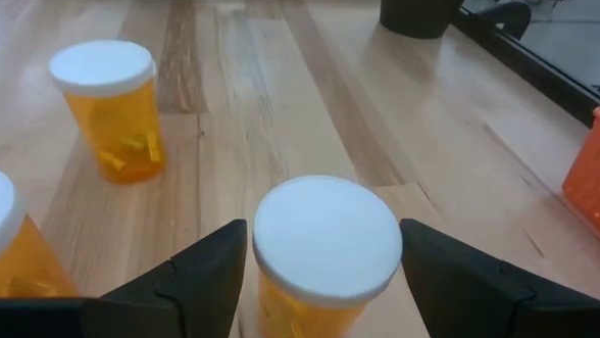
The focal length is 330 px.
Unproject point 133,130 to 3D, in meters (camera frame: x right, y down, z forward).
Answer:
(-0.086, -0.020, 0.169)

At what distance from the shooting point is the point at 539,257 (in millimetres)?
185

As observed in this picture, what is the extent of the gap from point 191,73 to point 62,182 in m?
0.140

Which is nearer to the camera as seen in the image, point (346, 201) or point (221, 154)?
point (346, 201)

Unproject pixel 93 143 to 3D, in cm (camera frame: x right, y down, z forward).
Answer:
(-10.9, -1.3, 17.1)

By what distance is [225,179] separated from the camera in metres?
0.200

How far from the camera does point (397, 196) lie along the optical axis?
0.676 feet

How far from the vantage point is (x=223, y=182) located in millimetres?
198

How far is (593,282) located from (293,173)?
17.3cm

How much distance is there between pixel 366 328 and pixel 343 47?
28.8cm

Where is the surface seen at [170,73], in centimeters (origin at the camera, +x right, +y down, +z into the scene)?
(-11.0, -8.1, 27.9)

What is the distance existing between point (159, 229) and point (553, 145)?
0.969 ft

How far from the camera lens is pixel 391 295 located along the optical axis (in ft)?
0.520

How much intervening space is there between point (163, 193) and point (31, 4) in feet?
1.068

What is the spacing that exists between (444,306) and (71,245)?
165mm

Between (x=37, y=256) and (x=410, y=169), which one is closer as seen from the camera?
(x=37, y=256)

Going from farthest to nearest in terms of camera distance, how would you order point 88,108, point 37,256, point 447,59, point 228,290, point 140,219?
point 447,59 → point 140,219 → point 88,108 → point 37,256 → point 228,290

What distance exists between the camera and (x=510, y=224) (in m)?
0.200

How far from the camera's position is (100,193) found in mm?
181

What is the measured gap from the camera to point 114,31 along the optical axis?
0.323 metres

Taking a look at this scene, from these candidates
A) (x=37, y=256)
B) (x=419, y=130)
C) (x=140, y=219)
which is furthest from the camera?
(x=419, y=130)

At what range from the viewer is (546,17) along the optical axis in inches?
125.67

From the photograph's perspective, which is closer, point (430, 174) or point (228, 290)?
point (228, 290)
